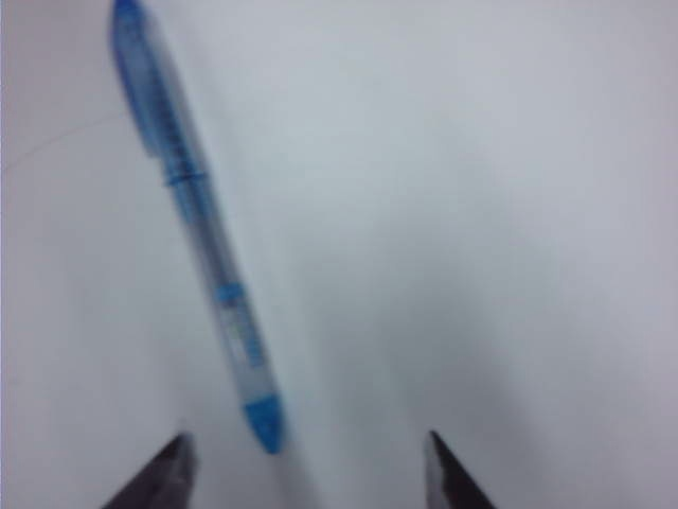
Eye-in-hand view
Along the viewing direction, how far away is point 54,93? The depth is 16.6cm.
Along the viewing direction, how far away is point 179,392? The depth is 15.8cm.
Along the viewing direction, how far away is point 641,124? The depth is 15.3cm.
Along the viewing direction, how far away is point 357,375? The depth is 15.5cm.
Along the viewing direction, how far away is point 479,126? The depth is 15.7cm.
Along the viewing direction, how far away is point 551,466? The depth is 14.9cm.
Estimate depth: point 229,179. Roughly 16.1cm from the viewpoint.
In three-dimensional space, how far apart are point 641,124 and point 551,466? I get 11.0cm.
